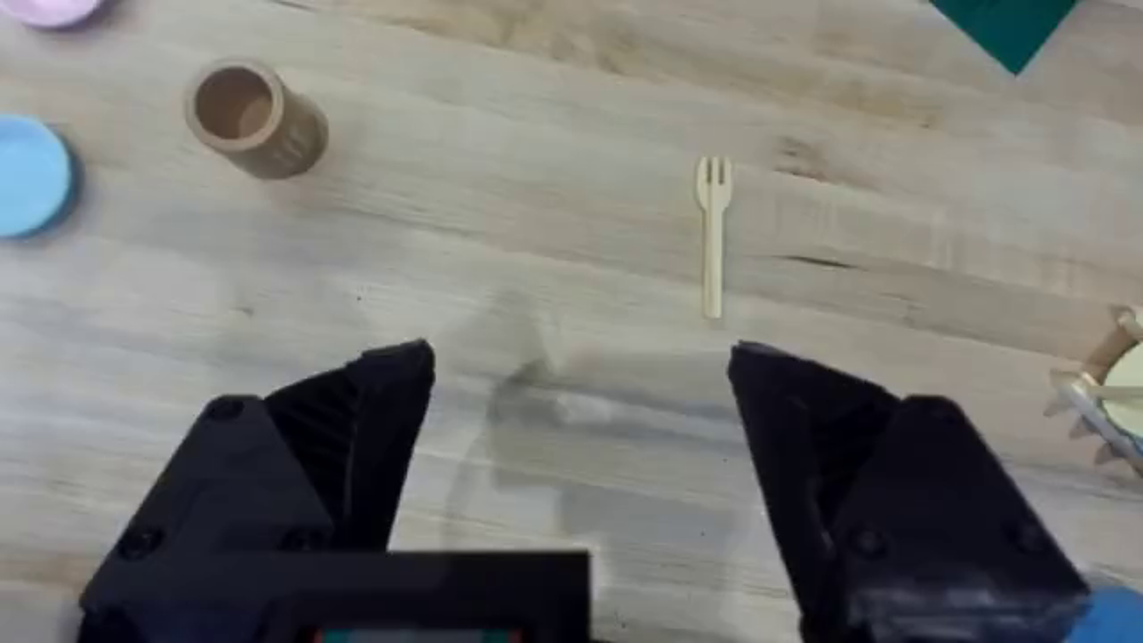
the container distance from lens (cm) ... 41.6
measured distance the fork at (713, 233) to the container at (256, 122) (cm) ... 30.7
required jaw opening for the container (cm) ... 5.6
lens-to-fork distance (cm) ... 44.9
